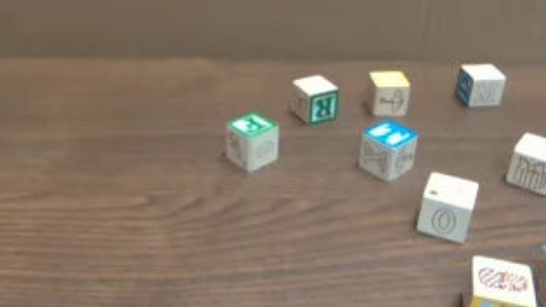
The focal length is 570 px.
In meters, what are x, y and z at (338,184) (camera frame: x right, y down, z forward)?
(0.047, 0.023, 0.417)

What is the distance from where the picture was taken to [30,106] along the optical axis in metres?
0.510

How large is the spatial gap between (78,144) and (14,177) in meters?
0.060

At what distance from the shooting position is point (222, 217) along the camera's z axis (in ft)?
1.253

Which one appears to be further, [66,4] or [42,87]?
[66,4]

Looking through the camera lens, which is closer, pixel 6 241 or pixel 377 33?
pixel 6 241

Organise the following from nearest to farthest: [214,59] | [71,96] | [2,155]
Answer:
[2,155]
[71,96]
[214,59]

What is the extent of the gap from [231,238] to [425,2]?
36.2cm

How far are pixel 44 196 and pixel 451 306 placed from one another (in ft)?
0.912

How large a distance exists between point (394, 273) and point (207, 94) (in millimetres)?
271

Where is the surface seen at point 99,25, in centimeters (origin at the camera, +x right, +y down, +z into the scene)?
(-19.6, -14.5, 62.1)

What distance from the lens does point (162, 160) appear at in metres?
0.438

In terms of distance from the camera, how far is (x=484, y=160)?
45.0 centimetres

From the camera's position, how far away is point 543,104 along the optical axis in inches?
21.06

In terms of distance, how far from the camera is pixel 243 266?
1.122 ft

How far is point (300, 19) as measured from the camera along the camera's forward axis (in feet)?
1.987

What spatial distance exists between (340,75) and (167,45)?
0.655 feet

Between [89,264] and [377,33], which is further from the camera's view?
[377,33]

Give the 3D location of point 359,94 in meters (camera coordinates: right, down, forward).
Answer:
(0.082, -0.057, 0.544)

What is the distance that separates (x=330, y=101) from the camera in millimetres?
487

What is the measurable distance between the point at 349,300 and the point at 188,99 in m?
0.274

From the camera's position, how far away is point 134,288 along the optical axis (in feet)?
1.061

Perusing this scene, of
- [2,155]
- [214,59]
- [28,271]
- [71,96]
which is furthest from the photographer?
[214,59]
